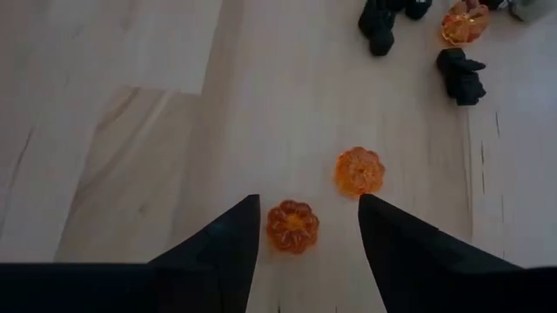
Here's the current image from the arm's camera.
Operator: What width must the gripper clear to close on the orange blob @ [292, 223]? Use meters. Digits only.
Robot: 0.022
